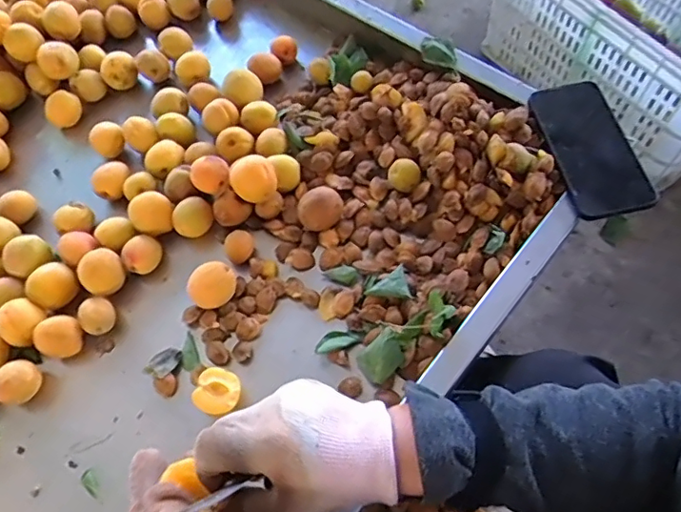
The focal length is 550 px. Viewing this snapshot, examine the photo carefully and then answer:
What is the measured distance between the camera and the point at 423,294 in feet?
1.749

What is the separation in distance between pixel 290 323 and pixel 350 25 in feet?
1.330

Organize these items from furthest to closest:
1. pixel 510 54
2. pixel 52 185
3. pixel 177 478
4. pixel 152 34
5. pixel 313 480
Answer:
pixel 510 54, pixel 152 34, pixel 52 185, pixel 177 478, pixel 313 480

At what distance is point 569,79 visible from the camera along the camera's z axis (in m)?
1.118

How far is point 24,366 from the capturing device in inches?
21.11

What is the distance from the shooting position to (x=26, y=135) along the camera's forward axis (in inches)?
28.63

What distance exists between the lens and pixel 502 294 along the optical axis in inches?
20.60

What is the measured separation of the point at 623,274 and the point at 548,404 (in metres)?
0.753

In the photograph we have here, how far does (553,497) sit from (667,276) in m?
0.809

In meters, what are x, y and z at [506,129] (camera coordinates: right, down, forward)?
(0.176, -0.134, 0.578)

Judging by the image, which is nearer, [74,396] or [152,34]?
[74,396]

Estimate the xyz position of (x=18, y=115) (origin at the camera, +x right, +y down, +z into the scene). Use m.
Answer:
(-0.432, -0.188, 0.739)

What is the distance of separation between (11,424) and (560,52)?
1.096 m

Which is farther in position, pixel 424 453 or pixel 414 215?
pixel 414 215

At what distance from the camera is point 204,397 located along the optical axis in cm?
52.1

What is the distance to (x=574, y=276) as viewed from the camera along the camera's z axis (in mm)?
1004

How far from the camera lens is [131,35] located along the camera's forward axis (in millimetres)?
788

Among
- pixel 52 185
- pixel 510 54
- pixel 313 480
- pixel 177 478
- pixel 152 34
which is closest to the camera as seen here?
pixel 313 480

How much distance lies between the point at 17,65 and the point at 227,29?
283 millimetres

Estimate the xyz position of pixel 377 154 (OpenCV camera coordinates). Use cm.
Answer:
(4.4, -11.9, 64.5)

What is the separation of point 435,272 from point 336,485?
0.288m

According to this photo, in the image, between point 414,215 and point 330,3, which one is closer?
point 414,215

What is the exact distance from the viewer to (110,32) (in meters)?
0.771
